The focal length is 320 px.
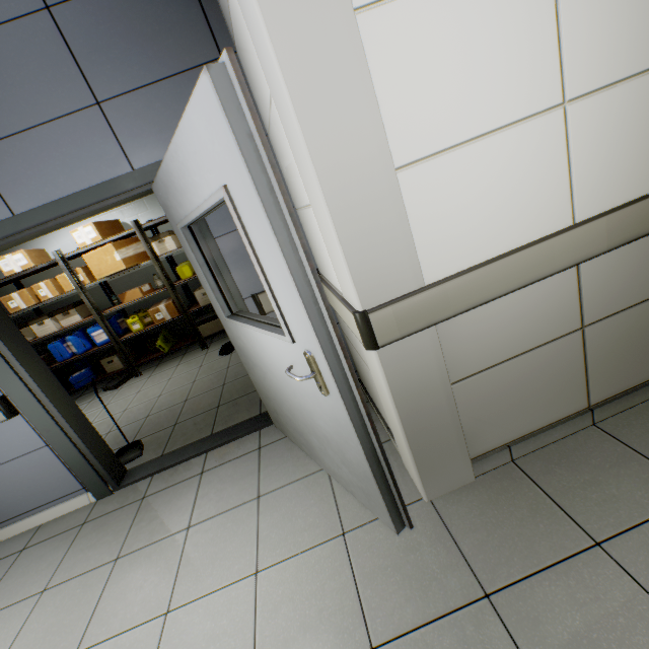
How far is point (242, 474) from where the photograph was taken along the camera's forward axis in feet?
8.03

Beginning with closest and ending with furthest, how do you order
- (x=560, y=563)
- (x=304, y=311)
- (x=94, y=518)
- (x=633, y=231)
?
1. (x=304, y=311)
2. (x=560, y=563)
3. (x=633, y=231)
4. (x=94, y=518)

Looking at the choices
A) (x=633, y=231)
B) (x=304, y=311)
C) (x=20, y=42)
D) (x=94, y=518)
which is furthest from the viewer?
(x=94, y=518)

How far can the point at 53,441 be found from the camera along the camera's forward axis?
8.43 ft

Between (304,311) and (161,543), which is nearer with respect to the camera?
(304,311)

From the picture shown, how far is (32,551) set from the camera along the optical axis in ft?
8.22

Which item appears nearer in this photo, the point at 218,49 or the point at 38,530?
the point at 218,49

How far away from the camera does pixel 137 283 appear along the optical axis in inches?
230

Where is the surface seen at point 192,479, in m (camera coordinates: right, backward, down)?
(-1.06, -2.61, 1.24)

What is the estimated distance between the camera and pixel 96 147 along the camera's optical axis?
2.07 m

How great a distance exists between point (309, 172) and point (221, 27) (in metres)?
1.62

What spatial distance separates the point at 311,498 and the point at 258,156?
190cm

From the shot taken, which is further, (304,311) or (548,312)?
(548,312)

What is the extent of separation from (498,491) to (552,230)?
129 centimetres

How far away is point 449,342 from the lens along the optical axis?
150 centimetres

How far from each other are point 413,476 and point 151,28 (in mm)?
3024

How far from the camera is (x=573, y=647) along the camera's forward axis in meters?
1.09

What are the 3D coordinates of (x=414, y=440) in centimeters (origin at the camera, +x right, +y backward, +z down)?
(44, -160, 57)

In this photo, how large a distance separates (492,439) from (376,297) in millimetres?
1067

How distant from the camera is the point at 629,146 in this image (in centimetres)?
136

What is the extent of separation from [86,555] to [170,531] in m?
0.67

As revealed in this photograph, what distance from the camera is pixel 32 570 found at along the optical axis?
2318 mm

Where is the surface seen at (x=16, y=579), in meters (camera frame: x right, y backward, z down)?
(-2.18, -2.29, 1.80)
